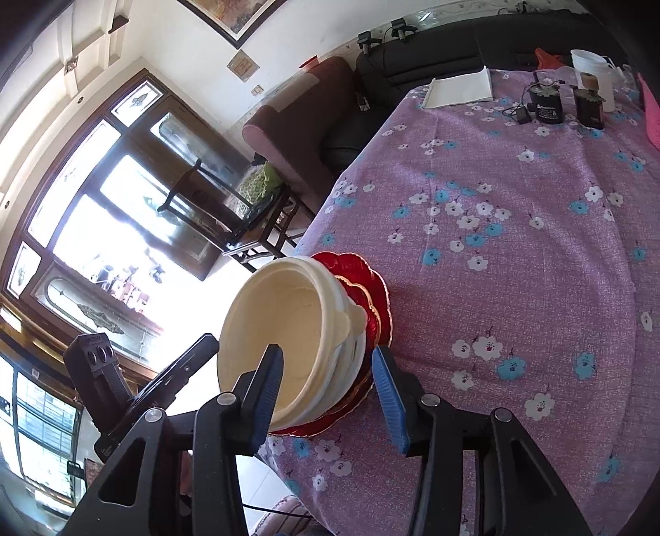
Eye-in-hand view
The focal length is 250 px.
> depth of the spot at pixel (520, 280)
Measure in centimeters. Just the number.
18.4
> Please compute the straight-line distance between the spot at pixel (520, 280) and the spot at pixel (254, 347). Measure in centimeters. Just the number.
27.0
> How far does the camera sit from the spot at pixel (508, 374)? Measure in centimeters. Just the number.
15.4
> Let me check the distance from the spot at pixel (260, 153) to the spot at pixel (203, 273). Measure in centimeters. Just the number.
208.4
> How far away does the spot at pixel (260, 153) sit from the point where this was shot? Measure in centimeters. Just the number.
127.7
